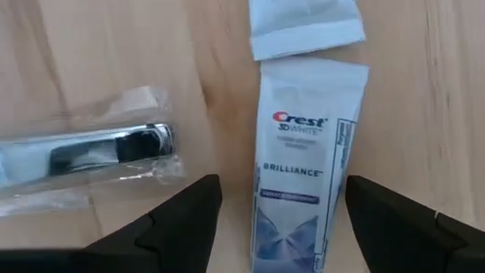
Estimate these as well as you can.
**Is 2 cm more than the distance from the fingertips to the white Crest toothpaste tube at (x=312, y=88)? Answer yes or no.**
no

